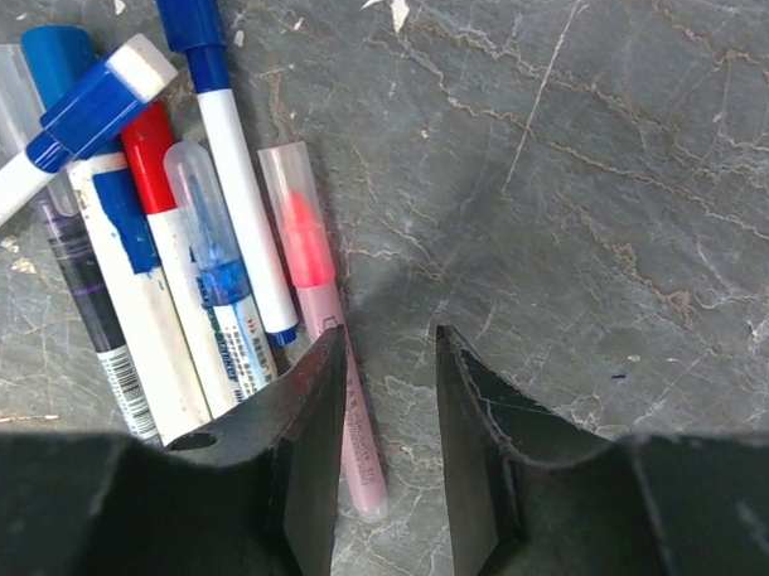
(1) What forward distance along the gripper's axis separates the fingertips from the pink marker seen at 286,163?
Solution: 0.034 m
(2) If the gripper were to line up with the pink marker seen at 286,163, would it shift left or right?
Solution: Left
